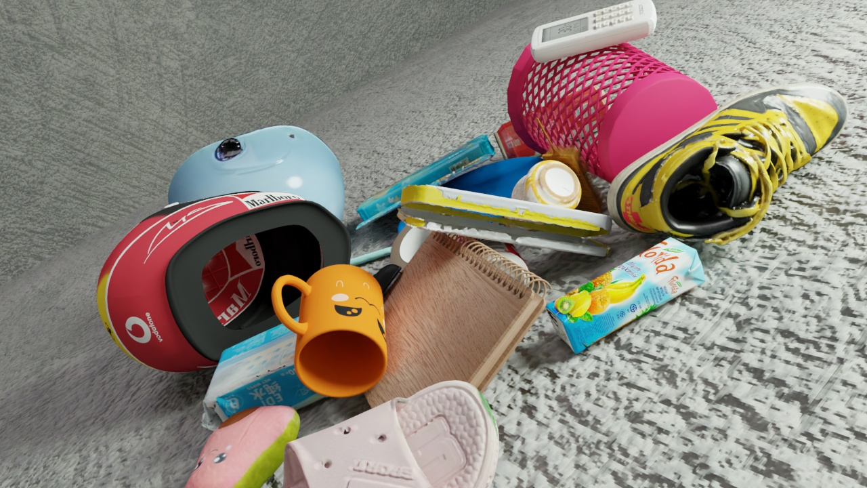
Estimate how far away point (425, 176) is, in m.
0.906
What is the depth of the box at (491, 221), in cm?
59.3
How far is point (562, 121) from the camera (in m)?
0.899
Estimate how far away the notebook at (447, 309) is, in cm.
54.2
